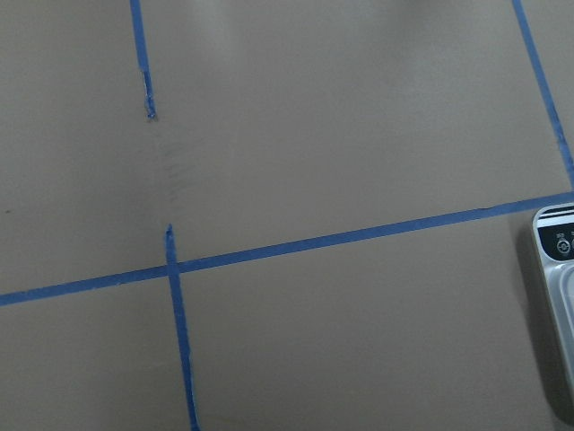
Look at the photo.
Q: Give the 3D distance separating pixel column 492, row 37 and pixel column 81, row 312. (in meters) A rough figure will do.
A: About 0.49 meters.
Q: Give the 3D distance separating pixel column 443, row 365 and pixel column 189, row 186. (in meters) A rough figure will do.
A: About 0.29 meters.
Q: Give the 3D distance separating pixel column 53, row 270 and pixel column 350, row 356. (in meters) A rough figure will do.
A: About 0.28 meters.
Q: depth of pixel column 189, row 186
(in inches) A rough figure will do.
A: Close to 16 inches.
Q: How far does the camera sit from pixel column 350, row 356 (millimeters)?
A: 378 millimeters.
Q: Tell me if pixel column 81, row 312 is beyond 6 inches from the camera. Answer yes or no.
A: Yes.
